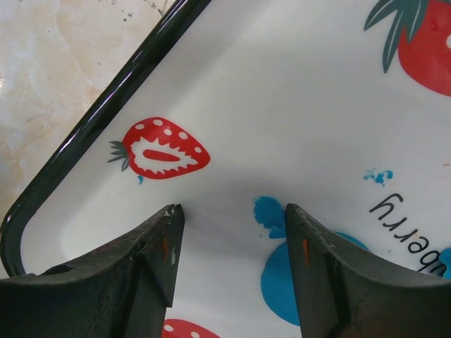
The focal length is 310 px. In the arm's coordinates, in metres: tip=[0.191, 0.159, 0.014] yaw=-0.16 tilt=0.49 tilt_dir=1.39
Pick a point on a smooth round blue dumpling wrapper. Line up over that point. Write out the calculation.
Smooth round blue dumpling wrapper: at (277, 281)
Where the gripper would land: (231, 211)
Error right in the picture ~ 0.025 m
Error up in the picture ~ -0.042 m
Picture right, in the arm's axes = (cos(yaw), sin(yaw)) = (cos(-0.16), sin(-0.16)) = (0.987, -0.159)
Picture up, in the arm's axes = (-sin(yaw), cos(yaw)) = (0.159, 0.987)
Move = error right * picture right + error up * picture up = 0.025 * (0.987, -0.159) + (-0.042) * (0.159, 0.987) = (0.018, -0.045) m
New position = tip + move = (0.191, 0.159) + (0.018, -0.045) = (0.209, 0.114) m
Length of the move = sqrt(0.018**2 + (-0.045)**2) = 0.048 m
Lined up before moving (within 0.02 m)? 0.048 >= 0.02, so no
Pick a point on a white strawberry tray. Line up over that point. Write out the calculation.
White strawberry tray: at (268, 113)
Where the gripper would land: (231, 211)
Error right in the picture ~ 0.017 m
Error up in the picture ~ 0.048 m
Picture right, in the arm's axes = (cos(yaw), sin(yaw)) = (cos(-0.16), sin(-0.16)) = (0.987, -0.159)
Picture up, in the arm's axes = (-sin(yaw), cos(yaw)) = (0.159, 0.987)
Move = error right * picture right + error up * picture up = 0.017 * (0.987, -0.159) + 0.048 * (0.159, 0.987) = (0.024, 0.045) m
New position = tip + move = (0.191, 0.159) + (0.024, 0.045) = (0.215, 0.204) m
Length of the move = sqrt(0.024**2 + 0.045**2) = 0.051 m
Lined up before moving (within 0.02 m)? 0.051 >= 0.02, so no
